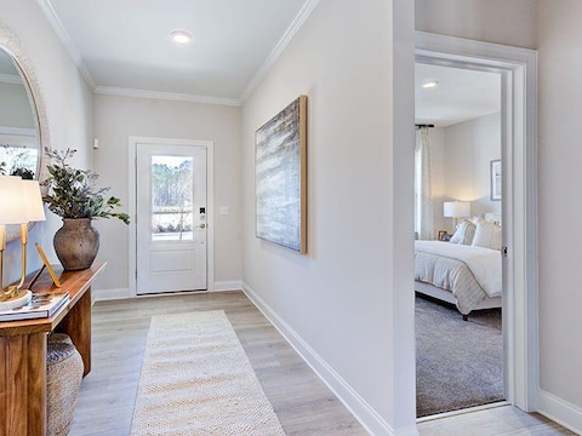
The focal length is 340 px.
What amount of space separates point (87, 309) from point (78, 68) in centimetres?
251

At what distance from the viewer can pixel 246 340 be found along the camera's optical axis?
2.91m

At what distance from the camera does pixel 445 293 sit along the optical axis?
3844 mm

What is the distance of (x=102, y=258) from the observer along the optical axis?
4.05m

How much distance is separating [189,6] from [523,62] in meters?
2.17

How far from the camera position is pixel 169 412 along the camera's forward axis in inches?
73.5

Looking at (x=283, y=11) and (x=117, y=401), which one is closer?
(x=117, y=401)

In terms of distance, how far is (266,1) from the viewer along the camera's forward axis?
2397 mm

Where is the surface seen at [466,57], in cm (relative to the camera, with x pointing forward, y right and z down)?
(191, 93, -86)

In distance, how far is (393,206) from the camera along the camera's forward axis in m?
1.62

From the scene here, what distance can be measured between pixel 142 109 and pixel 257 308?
9.40 ft

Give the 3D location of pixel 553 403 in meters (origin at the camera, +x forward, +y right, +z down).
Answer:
(1.96, 1.41, 1.01)

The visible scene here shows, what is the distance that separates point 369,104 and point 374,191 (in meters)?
0.45

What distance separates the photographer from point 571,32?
74.4 inches

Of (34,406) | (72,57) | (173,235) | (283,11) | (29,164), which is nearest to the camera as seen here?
(34,406)

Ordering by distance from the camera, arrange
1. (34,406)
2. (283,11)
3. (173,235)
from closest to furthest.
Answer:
(34,406) → (283,11) → (173,235)

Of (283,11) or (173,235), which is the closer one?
(283,11)

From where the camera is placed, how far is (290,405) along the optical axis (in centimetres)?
199

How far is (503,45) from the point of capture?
1.98 metres

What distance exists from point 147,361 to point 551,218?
2759 mm

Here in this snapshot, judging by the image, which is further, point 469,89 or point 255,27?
point 469,89

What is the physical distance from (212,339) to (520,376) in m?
2.16

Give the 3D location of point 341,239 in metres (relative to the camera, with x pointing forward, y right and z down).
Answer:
(2.09, 0.30, 0.13)
